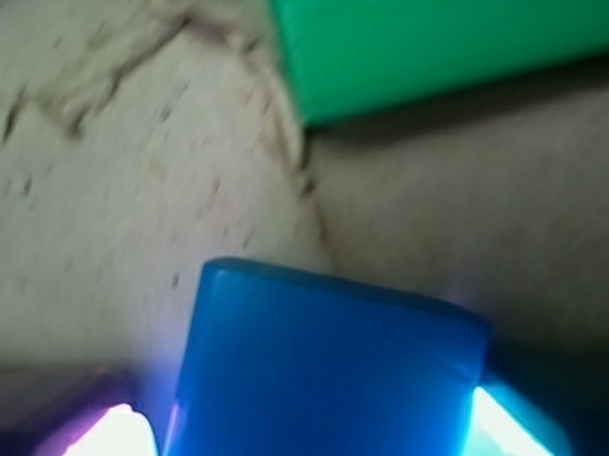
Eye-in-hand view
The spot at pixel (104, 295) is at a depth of 7.2 cm.
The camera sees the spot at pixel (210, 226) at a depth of 7.5 cm.
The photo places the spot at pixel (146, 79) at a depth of 7.5 cm.
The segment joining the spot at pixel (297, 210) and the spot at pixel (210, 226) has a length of 1.4 cm.
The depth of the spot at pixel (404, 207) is 7.6 cm.
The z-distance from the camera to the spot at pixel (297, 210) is 7.6 cm.
